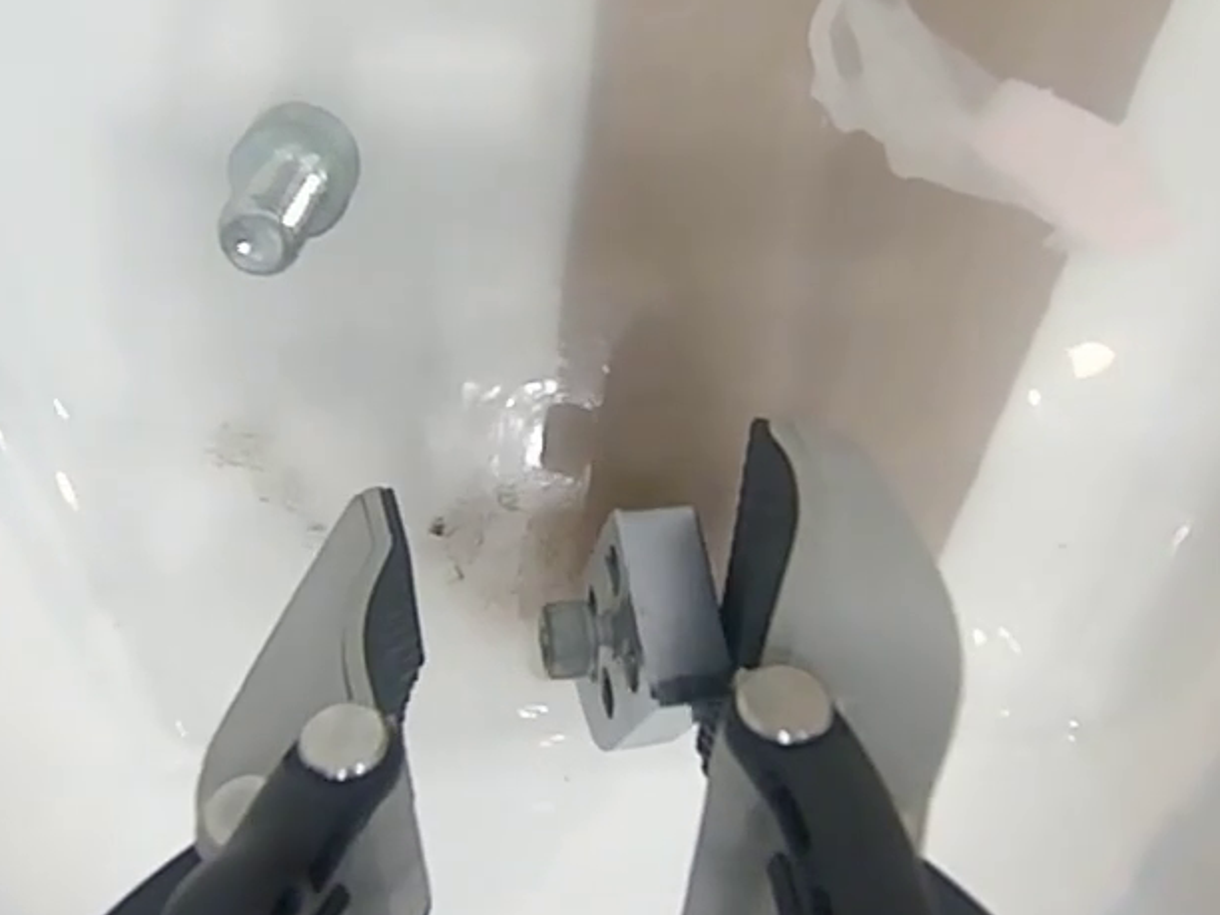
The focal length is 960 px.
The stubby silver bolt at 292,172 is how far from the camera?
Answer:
Around 10.1 cm.
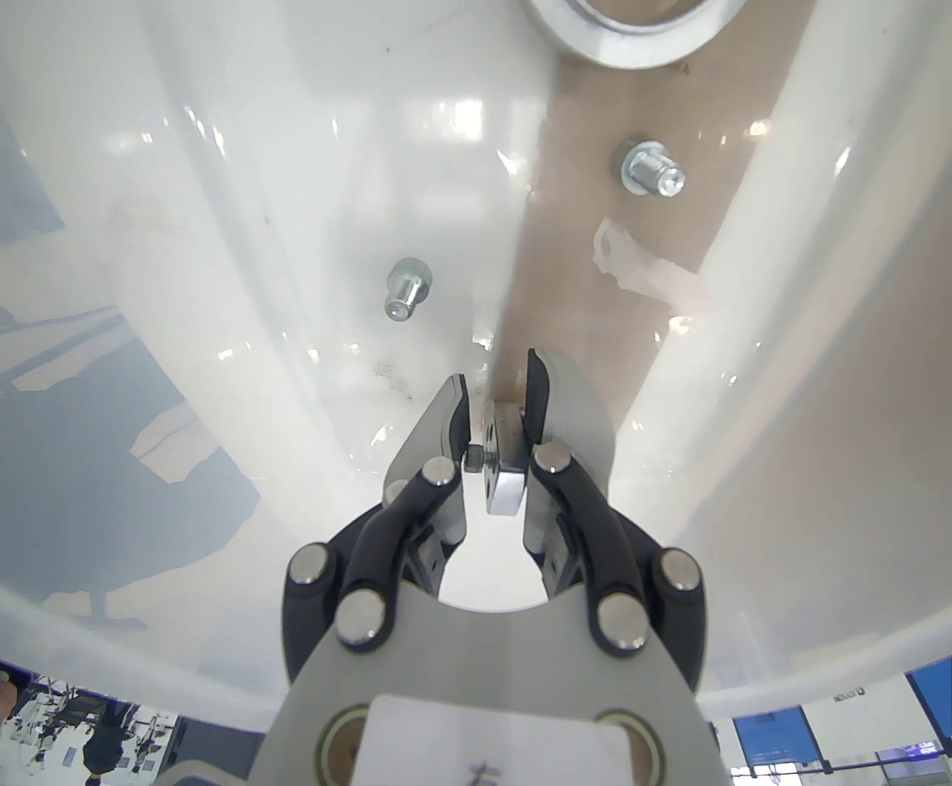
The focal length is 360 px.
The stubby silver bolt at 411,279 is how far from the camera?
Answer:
Around 10.8 cm.
